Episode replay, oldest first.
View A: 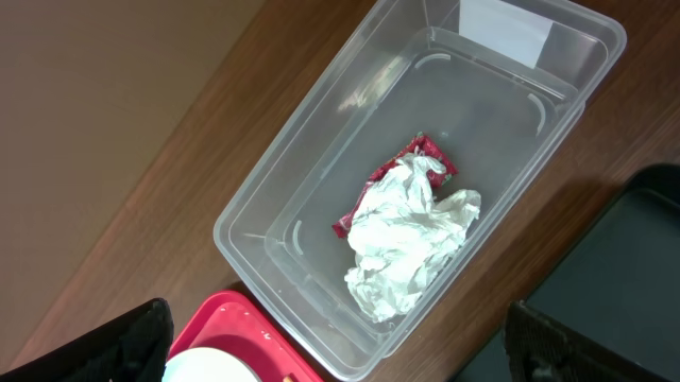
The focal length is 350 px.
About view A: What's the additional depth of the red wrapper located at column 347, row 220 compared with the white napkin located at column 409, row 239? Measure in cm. My estimate is 4.8 centimetres.
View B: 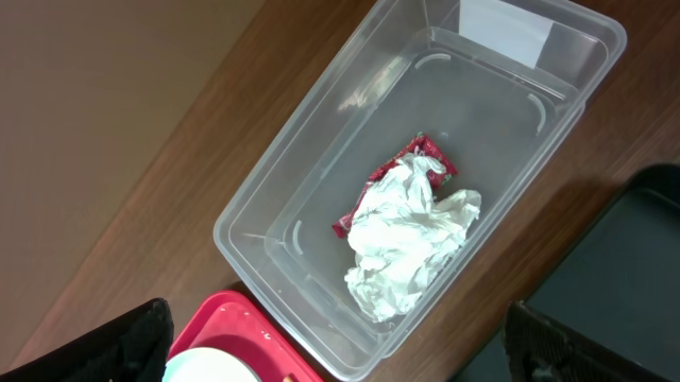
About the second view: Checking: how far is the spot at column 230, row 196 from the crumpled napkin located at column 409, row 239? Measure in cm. It comes to 24.6 centimetres.
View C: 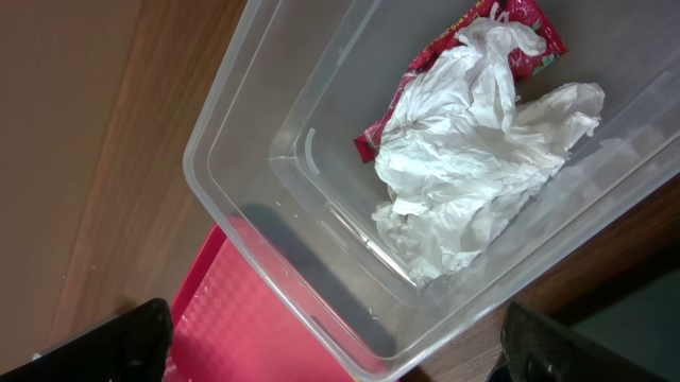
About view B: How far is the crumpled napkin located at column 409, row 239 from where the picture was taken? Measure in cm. That's 31.0 centimetres.
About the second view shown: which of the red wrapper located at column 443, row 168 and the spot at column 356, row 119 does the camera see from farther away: The spot at column 356, row 119 is deeper.
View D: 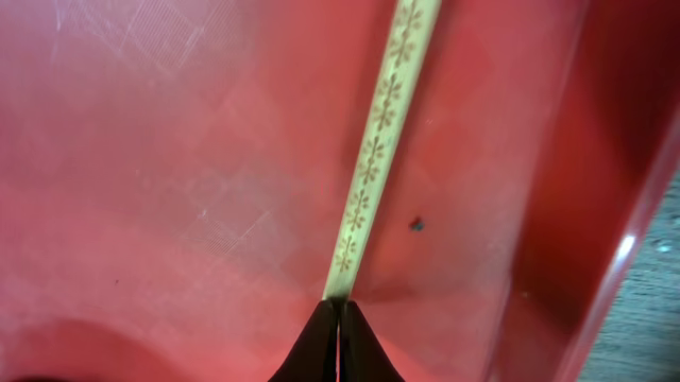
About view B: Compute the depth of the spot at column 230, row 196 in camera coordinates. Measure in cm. About 44.6 centimetres from the camera.
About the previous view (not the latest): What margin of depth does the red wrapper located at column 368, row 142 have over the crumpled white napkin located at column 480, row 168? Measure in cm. Depth difference is 5.6 centimetres.
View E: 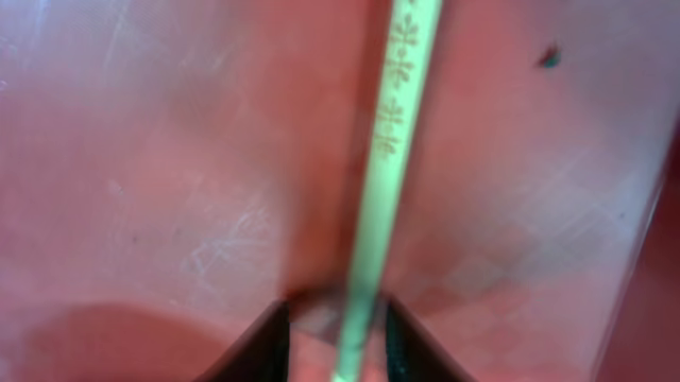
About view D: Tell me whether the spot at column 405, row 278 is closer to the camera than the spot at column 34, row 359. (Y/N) Y
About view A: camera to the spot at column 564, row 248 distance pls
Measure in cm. The camera is 30.3 centimetres from the spot at column 564, row 248.
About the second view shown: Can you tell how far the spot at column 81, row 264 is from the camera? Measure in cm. It's about 51.7 centimetres away.
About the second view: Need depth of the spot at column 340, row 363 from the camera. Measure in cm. 25.8 centimetres.
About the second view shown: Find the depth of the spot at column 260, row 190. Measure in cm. 32.7 centimetres.
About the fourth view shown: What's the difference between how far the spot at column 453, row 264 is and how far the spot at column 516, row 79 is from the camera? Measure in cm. 2.2 centimetres.
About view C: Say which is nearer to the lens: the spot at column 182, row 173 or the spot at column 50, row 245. The spot at column 182, row 173 is the nearer one.
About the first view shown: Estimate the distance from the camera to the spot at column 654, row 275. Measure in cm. Approximately 27.7 centimetres.
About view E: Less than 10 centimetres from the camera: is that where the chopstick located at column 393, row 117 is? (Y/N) Y
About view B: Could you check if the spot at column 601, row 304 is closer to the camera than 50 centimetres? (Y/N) Y
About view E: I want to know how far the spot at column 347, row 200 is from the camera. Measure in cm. It's roughly 8.0 centimetres from the lens.
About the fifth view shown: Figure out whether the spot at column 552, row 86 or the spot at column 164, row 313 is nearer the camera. The nearer one is the spot at column 552, row 86.
